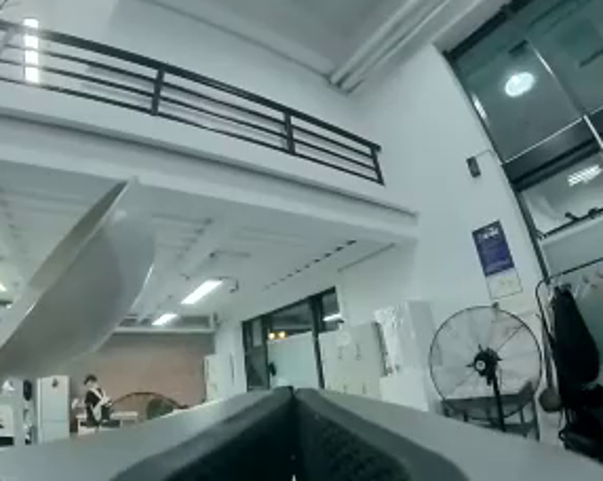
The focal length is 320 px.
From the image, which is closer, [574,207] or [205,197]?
[205,197]

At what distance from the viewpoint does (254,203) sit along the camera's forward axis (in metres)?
2.327

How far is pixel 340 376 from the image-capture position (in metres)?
3.583

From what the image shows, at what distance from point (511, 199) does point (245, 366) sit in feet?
18.562

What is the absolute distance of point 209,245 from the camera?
10.454 feet

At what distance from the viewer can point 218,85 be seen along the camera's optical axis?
282.9 cm

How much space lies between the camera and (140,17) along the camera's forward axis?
9.296 ft

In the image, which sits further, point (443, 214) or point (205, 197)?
point (443, 214)

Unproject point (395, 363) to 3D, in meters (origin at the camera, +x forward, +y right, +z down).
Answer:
(3.129, 0.971, 1.280)

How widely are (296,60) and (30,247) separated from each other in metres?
4.176

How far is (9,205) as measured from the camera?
220.0 centimetres

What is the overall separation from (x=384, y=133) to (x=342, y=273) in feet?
6.558

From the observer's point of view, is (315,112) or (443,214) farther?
(315,112)

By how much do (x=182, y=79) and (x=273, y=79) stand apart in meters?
1.343

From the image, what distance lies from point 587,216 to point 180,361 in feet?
23.148

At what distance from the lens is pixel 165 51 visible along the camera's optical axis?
9.336 ft

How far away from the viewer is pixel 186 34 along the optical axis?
3128 mm

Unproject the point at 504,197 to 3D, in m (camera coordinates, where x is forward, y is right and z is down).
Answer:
(2.790, 1.983, -0.410)

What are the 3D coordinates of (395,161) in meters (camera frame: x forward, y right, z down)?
(3.912, 1.203, -1.007)

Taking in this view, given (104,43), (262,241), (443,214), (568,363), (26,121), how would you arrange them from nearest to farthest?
(26,121)
(568,363)
(104,43)
(443,214)
(262,241)

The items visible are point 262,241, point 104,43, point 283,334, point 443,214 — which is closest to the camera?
point 104,43

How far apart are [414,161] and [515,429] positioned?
3.020 m

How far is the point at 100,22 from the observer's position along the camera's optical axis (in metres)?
2.523
